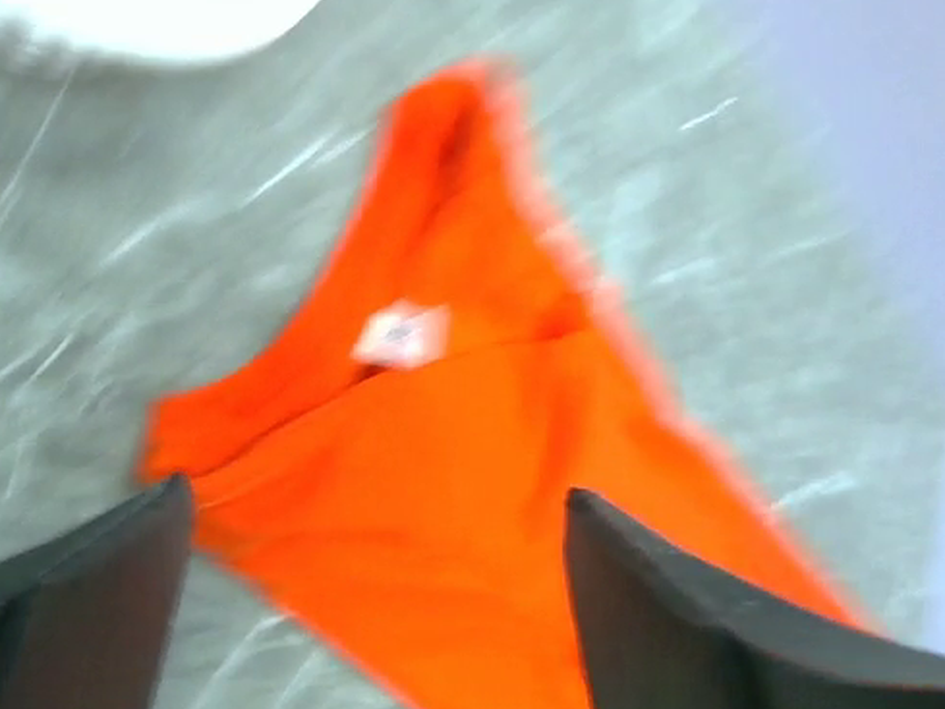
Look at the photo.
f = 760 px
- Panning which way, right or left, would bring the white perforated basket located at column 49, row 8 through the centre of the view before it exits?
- left
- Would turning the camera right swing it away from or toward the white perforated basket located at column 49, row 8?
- away from
